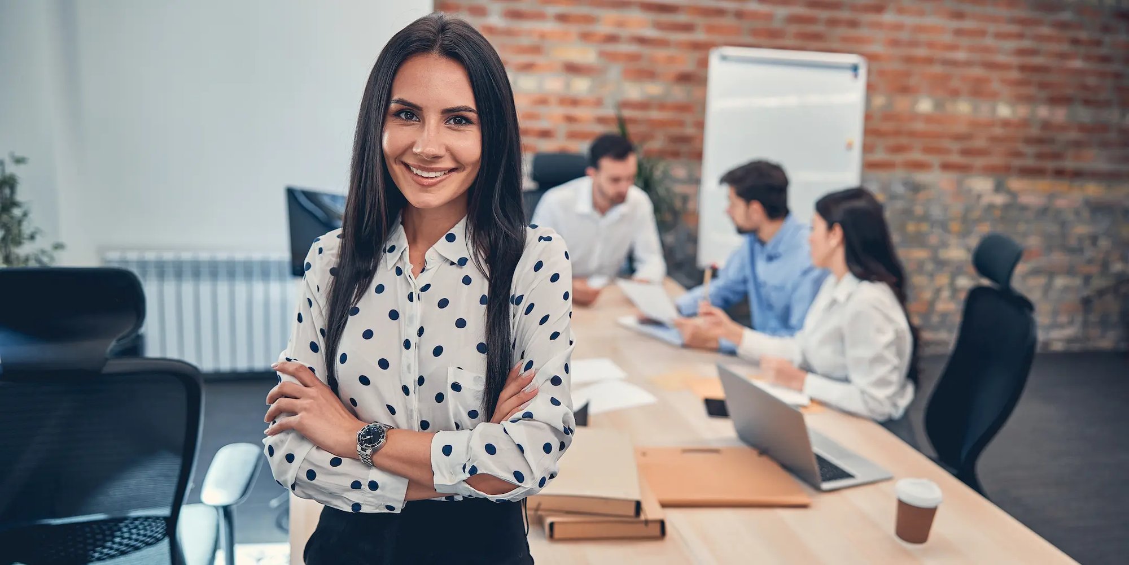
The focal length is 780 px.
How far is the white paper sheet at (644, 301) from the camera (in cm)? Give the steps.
Edges: (624, 279), (671, 325)
Actual size ≈ 23.9 cm
Size in the image = √((671 - 624)² + (325 - 279)²) = 66 px
Depth = focal length × actual size / size in the image = 780 × 23.9 / 66 = 282.5 cm
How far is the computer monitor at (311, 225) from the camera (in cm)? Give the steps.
Edges: (301, 188), (301, 276)
Actual size ≈ 30.4 cm
Size in the image = 276 - 188 = 88 px
Depth = focal length × actual size / size in the image = 780 × 30.4 / 88 = 269.5 cm
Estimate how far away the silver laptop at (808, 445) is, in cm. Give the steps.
Edges: (716, 366), (889, 479)
Actual size ≈ 43.8 cm
Size in the image = √((889 - 716)² + (479 - 366)²) = 207 px
Depth = focal length × actual size / size in the image = 780 × 43.8 / 207 = 165.0 cm
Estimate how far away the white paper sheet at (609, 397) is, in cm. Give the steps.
Edges: (574, 409), (653, 395)
Actual size ≈ 21.6 cm
Size in the image = √((653 - 574)² + (409 - 395)²) = 80 px
Depth = focal length × actual size / size in the image = 780 × 21.6 / 80 = 210.6 cm
